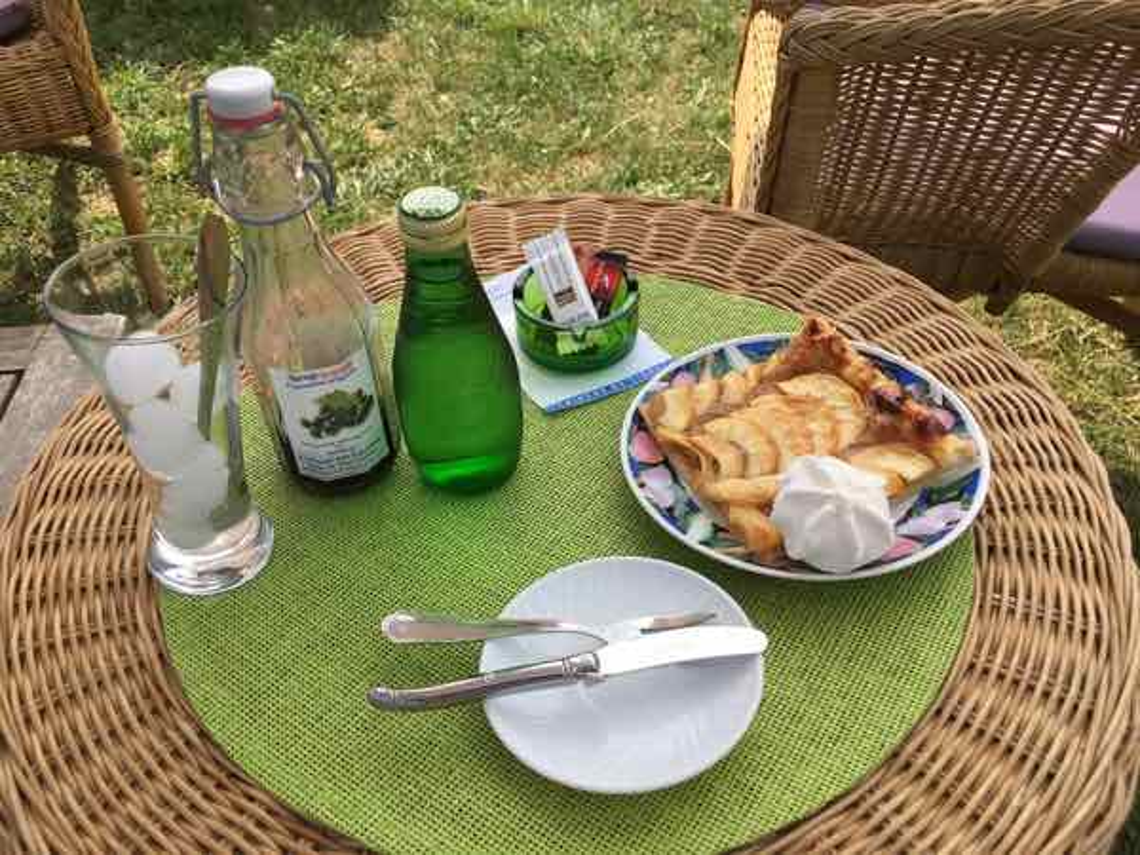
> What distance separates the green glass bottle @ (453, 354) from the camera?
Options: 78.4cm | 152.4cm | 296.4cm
78.4cm
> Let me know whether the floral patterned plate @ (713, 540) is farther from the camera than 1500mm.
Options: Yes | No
No
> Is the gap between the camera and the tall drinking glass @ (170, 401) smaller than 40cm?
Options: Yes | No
No
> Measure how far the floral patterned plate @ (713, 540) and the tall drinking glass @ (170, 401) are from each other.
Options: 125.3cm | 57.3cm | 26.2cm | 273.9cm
26.2cm
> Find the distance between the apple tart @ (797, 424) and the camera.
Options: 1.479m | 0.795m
0.795m
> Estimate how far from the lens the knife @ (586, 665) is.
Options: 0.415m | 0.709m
0.709m
